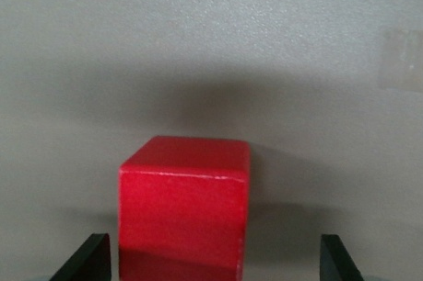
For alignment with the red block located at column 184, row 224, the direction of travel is left.
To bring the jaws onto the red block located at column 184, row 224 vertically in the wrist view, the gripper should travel 0.7in up.
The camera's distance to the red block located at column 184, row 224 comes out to 5.5in.
